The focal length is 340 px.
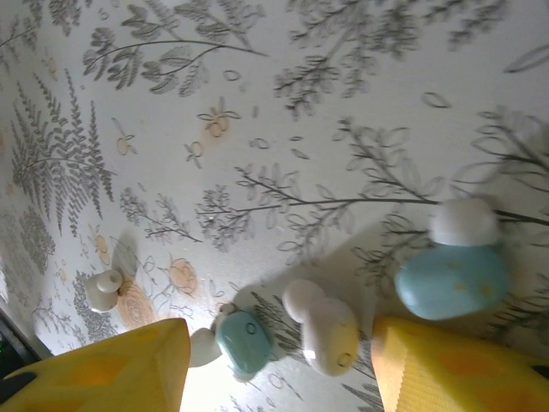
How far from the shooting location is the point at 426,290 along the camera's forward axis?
0.069 m

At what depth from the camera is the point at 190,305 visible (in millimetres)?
147

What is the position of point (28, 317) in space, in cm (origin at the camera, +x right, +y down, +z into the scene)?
(-24.7, 11.1, 32.9)

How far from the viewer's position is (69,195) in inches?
7.90

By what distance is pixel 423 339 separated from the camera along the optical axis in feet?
0.245

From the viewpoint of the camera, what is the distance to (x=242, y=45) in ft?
0.326

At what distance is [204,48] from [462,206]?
0.295ft

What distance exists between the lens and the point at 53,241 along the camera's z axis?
236 millimetres

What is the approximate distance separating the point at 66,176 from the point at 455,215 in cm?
20.8

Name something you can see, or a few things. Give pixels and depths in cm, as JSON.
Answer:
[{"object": "small white earbud", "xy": [105, 290], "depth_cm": 17.5}, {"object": "pale-blue earbud", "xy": [243, 343], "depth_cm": 11.4}]

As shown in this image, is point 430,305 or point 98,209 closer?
point 430,305

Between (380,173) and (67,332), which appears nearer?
(380,173)

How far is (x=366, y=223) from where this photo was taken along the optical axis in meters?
0.088

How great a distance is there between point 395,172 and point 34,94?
0.725 ft

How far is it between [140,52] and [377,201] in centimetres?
10.8

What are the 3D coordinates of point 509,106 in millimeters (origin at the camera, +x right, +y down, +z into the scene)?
(45, -19, 64)

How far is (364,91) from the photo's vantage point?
8.1 centimetres

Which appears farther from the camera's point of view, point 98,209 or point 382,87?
point 98,209
